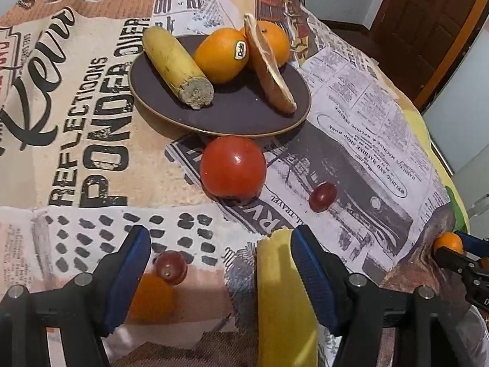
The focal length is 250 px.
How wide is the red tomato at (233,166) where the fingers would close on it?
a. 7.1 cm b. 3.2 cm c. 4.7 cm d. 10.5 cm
c.
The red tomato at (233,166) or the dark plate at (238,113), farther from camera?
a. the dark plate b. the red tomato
a.
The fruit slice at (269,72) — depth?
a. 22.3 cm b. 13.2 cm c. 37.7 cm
a.
